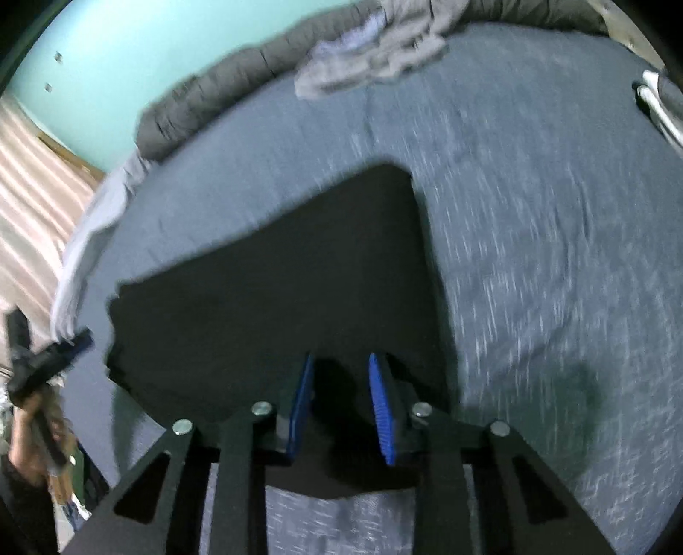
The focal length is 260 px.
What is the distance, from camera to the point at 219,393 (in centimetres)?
18.3

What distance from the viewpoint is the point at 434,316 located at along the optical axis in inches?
6.30

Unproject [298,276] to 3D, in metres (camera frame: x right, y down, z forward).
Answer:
(-0.032, -0.010, 0.195)

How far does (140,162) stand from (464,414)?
61.28 inches

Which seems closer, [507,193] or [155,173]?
[507,193]

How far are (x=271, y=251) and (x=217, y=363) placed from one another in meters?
0.106

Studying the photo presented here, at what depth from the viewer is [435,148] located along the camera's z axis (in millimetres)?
225

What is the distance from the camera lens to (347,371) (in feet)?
0.472

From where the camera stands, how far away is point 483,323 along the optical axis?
0.151 metres

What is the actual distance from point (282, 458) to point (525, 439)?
136 mm

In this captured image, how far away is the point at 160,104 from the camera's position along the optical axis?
0.667m

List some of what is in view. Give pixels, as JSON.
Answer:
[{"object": "pale sheet", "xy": [89, 238]}]

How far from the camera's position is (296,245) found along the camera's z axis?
8.21 inches

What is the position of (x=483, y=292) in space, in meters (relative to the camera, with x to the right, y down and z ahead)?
(0.096, 0.002, 0.158)

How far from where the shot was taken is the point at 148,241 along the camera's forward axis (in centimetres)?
45.1

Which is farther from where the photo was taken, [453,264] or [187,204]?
[187,204]

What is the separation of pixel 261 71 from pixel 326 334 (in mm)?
823

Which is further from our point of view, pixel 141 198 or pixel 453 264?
pixel 141 198
